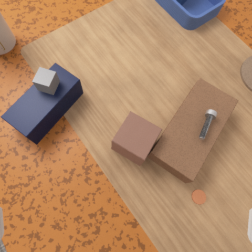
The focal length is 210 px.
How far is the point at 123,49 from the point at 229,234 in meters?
0.332

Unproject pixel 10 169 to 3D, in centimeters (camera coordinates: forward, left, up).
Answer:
(29.8, 16.7, -6.2)

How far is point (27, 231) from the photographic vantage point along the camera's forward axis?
27.3cm

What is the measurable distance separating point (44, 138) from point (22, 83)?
0.105m

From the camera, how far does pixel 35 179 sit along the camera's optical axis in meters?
0.295

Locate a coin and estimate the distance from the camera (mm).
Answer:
(198, 197), 301 mm

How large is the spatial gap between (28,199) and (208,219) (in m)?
0.250

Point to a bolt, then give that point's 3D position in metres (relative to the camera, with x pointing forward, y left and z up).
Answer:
(207, 123), at (0.294, -0.113, 0.004)

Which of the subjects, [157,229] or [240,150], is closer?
[157,229]

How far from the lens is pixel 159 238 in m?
0.282

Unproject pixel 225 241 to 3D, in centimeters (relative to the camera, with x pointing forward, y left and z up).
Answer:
(28.7, -13.4, -15.5)

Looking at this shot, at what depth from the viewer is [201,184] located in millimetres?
309

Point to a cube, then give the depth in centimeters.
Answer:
[46,81], 27.3 centimeters

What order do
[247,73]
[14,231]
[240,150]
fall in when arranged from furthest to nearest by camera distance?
[247,73], [240,150], [14,231]

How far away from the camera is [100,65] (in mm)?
364

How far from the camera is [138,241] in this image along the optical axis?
27.9cm

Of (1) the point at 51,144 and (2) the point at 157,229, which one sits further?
(1) the point at 51,144

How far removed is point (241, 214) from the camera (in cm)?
30.0

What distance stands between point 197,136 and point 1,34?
1.103 ft

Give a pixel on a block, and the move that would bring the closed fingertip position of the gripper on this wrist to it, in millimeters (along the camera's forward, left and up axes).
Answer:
(135, 138), offset (180, -13, 26)

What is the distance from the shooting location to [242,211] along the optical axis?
0.989 ft

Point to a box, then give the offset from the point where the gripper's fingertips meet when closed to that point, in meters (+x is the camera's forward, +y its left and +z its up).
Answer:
[187,129], offset (0.207, -0.087, 0.038)
